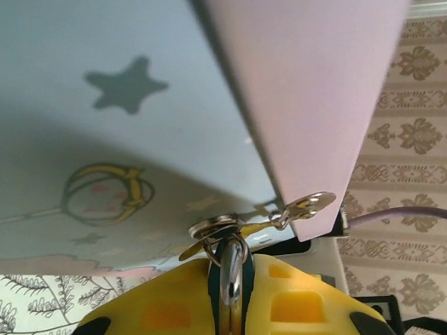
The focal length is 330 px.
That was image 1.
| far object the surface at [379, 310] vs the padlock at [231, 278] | The surface at [379, 310] |
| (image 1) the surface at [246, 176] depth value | 0.064 m |
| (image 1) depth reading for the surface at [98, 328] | 0.061 m |
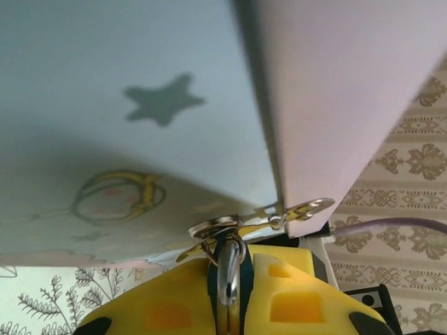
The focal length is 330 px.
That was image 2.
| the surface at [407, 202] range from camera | 0.613 m |
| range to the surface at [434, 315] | 0.574 m |
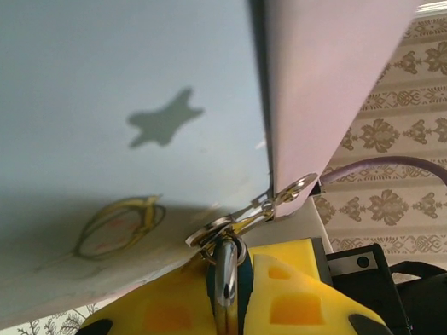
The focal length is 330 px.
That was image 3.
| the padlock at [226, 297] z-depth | 0.069 m |
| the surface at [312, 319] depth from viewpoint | 0.070 m |
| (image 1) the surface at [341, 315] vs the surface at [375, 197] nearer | The surface at [341, 315] |
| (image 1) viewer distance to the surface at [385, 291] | 0.604 m |
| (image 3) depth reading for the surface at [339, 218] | 0.658 m |
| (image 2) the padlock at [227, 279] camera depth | 0.070 m |
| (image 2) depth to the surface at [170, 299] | 0.072 m |
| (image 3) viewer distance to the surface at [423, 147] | 0.635 m |
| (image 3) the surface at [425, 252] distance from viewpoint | 0.620 m |
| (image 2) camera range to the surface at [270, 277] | 0.081 m |
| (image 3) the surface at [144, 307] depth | 0.069 m |
